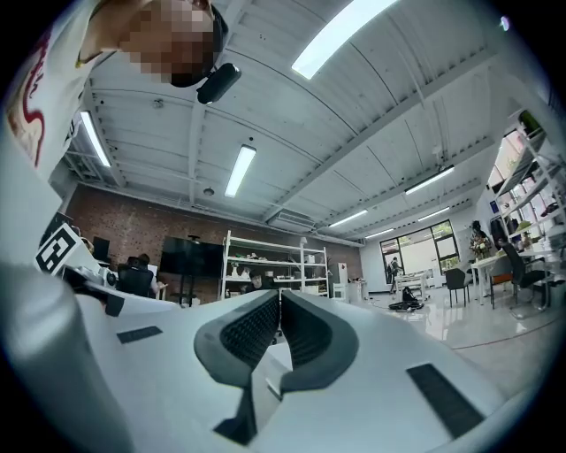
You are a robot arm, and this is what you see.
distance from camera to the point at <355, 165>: 217 centimeters.
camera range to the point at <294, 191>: 283 centimeters.
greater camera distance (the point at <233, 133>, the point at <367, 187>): The point at <367, 187>.
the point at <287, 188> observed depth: 290 centimeters.
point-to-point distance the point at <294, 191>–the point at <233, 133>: 165 centimeters.
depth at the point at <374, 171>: 225 centimeters.
